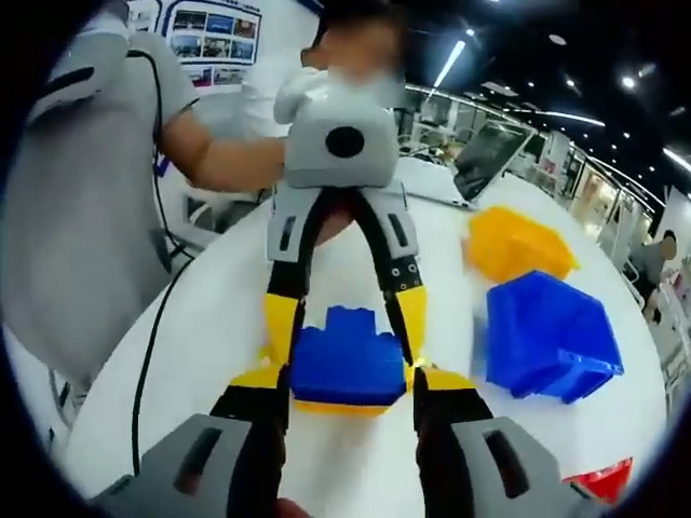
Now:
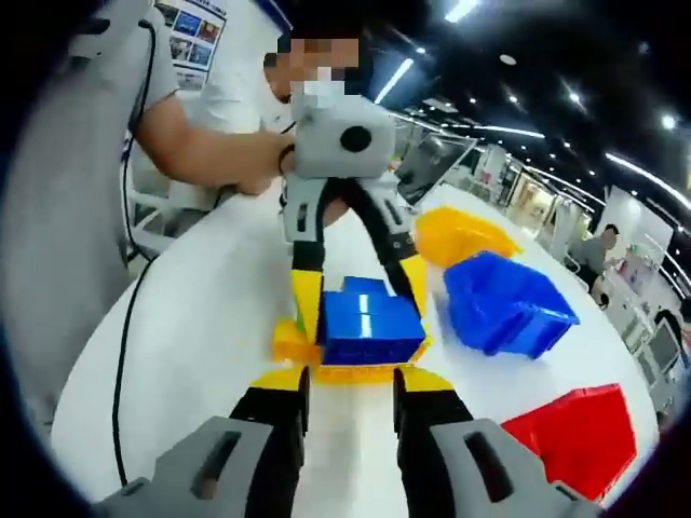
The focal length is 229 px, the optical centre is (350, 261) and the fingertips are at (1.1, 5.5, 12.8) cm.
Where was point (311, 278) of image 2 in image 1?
[285, 307]
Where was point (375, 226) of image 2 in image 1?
[376, 245]
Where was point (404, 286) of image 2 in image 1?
[398, 323]
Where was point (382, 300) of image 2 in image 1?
[364, 341]
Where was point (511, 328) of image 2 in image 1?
[544, 376]
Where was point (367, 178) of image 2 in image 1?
[370, 187]
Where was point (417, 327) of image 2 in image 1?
[397, 377]
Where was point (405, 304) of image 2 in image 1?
[393, 347]
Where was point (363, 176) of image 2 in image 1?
[364, 184]
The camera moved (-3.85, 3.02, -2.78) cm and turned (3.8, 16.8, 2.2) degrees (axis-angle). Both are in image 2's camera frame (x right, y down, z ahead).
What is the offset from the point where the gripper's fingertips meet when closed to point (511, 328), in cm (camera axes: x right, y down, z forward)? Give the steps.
Same point in image 1: (544, 376)
Lens distortion: too large to triangulate
Estimated depth ≈ 18.3 cm
Right of the camera ≈ 16.4 cm
Down from the camera ≈ 6.9 cm
Offset = (right, down, depth) − fingertips = (16.4, 6.9, 18.3) − (1.1, 5.5, 12.8) = (15.3, 1.4, 5.5) cm
If I closed now, would that point be between the fingertips? no
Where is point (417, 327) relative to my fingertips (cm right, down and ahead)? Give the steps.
Same point in image 1: (397, 377)
Lens distortion: too large to triangulate
Estimated depth ≈ 13.6 cm
Right of the camera ≈ 4.2 cm
Down from the camera ≈ 4.2 cm
Offset = (right, down, depth) − fingertips = (4.2, 4.2, 13.6) − (1.1, 5.5, 12.8) = (3.1, -1.3, 0.8) cm
If I closed now, would that point be between the fingertips? maybe
